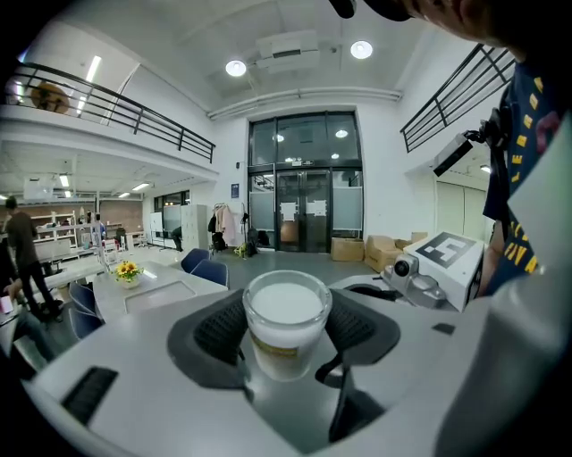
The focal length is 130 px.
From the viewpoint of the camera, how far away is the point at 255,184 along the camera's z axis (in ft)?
14.124

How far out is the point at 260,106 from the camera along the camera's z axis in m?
3.590

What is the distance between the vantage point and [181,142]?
2.825 meters

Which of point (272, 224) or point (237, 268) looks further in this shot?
point (272, 224)

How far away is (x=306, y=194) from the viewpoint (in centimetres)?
395.0

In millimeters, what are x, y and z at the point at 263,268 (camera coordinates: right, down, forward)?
(-524, 986, 3036)

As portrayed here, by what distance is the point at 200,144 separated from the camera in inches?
136.78

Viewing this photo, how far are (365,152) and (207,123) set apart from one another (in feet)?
17.059

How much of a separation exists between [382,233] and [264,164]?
4.077 meters

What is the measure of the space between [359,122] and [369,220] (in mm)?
2929

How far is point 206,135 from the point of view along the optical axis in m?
3.688

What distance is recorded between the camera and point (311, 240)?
158.67 inches

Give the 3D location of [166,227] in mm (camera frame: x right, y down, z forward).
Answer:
(-5666, 58, 5215)

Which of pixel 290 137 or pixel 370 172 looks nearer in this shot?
pixel 370 172

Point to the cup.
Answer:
[287, 324]

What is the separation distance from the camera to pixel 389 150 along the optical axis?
117.20 inches

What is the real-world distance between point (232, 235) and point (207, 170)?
2234mm

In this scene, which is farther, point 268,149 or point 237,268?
point 268,149
